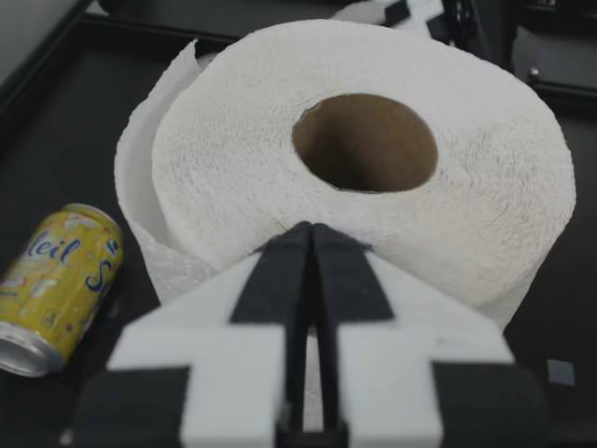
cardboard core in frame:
Yes
